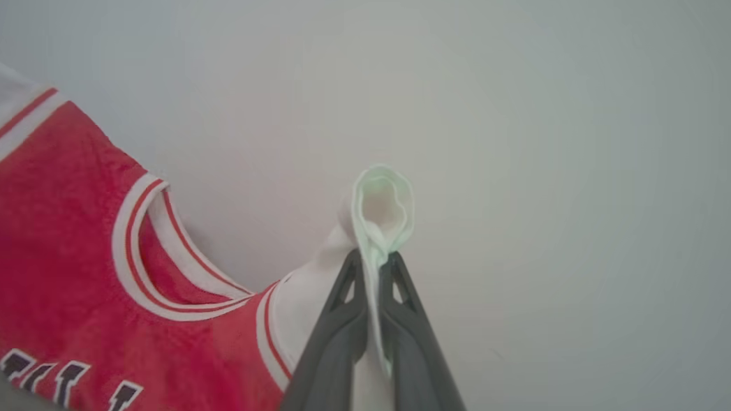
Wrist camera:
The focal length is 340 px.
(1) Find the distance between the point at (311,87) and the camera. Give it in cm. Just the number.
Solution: 25.4
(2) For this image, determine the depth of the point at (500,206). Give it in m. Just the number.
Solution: 0.229
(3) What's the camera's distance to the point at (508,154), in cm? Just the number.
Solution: 21.6
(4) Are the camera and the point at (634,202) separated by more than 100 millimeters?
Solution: yes
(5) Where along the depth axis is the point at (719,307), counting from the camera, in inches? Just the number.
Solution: 7.7
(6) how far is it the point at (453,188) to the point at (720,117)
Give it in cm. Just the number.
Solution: 14.3
